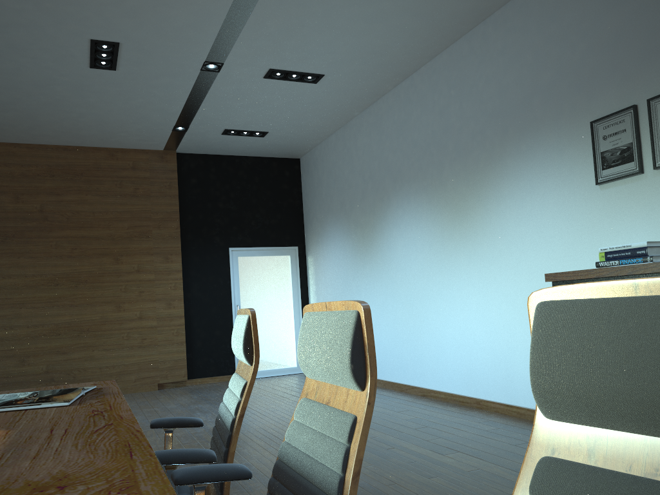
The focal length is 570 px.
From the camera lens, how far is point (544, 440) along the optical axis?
89 cm

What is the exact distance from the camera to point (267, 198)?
969 centimetres

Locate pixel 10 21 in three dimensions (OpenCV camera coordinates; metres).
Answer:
(-2.74, -2.16, 4.90)

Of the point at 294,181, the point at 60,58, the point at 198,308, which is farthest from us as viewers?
the point at 294,181

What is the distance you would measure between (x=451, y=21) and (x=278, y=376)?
6.14 meters

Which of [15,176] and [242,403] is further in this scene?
[15,176]

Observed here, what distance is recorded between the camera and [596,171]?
4273 millimetres

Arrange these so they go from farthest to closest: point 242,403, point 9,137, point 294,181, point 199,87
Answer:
point 294,181, point 9,137, point 199,87, point 242,403

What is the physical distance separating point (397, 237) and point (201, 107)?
9.74ft

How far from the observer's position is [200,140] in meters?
8.57

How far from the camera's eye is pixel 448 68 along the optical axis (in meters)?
5.95

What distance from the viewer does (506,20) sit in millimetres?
5128

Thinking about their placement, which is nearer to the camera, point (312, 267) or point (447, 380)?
point (447, 380)

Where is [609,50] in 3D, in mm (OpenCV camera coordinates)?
(2036, -1627, 4161)

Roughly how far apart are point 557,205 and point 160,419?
362cm

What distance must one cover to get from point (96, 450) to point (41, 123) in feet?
23.7

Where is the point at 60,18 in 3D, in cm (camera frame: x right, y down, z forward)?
(-231, -219, 489)

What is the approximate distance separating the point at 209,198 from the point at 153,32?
4.19 metres

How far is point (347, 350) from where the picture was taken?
130 cm

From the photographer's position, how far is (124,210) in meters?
8.67

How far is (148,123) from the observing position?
7.68 metres

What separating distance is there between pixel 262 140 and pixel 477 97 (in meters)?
4.12

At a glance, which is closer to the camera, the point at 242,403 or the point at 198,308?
the point at 242,403
